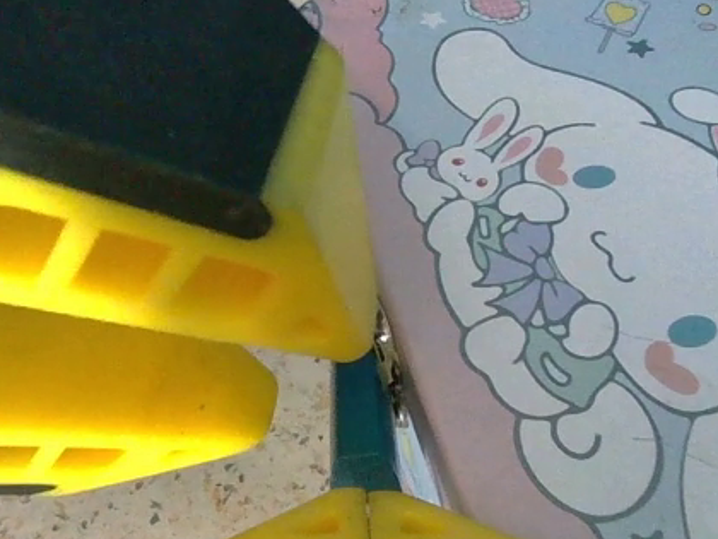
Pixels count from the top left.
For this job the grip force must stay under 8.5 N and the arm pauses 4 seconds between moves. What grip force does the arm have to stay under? The grip force must stay under 8.5 N.
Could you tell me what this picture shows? Yellow gripper parts are next to a pastel surface printed with a big white cartoon character and a small rabbit, with a speckled surface visible below.
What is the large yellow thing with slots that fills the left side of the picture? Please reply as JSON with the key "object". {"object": "gripper finger"}
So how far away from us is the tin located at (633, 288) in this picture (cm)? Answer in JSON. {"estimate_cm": 9.9}
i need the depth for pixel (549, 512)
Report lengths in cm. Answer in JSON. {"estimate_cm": 8.2}
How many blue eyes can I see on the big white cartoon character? The big character has two blue eyes.
